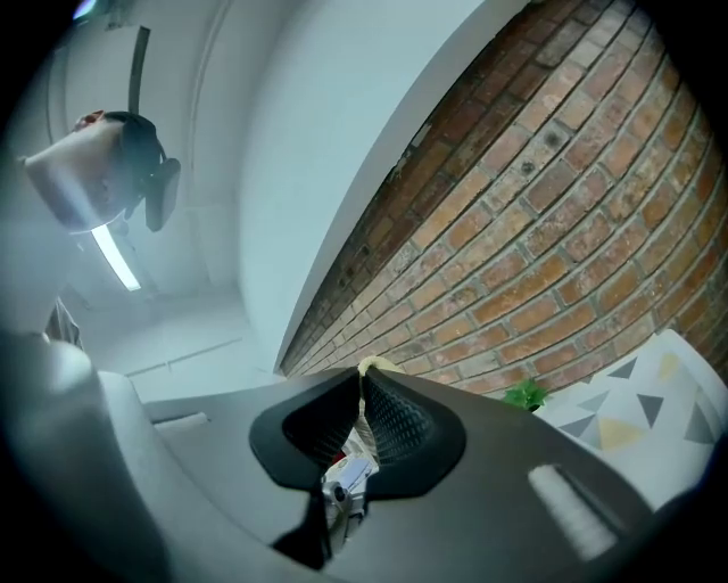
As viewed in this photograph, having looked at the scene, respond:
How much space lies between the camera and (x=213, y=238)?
1.737m

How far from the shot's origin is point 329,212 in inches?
16.81

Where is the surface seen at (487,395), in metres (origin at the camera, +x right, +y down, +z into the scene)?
(0.332, 0.304, 0.361)

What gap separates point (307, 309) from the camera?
2.919 ft

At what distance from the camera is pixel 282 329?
3.345ft

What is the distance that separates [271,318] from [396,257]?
110.5 cm

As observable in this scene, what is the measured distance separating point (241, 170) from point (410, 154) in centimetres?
154.1

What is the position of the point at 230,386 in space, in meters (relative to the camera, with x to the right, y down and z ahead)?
(-1.908, 1.436, 1.826)

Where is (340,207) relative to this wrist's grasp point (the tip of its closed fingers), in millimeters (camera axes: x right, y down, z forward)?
(-56, -245, 297)

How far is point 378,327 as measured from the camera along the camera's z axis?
1.981ft

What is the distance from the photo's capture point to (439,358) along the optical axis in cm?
45.1

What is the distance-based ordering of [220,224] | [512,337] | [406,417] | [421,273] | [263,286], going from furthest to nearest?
[220,224], [263,286], [421,273], [512,337], [406,417]

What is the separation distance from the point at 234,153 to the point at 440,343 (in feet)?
7.074

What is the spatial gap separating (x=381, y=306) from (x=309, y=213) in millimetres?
379

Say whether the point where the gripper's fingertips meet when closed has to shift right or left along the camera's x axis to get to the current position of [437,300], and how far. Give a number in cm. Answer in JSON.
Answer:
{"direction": "right", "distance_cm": 19.3}

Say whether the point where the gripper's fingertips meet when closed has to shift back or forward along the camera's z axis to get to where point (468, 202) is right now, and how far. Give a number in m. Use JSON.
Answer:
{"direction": "forward", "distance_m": 0.212}

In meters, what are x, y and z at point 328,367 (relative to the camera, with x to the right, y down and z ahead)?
(-0.238, 0.520, 1.004)

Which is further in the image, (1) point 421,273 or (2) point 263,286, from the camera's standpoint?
(2) point 263,286

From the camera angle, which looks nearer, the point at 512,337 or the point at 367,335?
the point at 512,337

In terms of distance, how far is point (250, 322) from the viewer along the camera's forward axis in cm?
230.1

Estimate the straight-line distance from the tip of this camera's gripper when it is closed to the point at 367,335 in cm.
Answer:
57.0

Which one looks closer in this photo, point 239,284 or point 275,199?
point 275,199

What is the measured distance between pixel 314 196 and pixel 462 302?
49.3cm

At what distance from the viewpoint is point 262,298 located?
1.262 m

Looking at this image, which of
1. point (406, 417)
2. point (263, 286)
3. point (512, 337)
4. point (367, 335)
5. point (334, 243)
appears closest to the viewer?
point (406, 417)

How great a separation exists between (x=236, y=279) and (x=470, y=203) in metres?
3.378

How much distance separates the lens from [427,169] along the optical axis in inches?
14.08
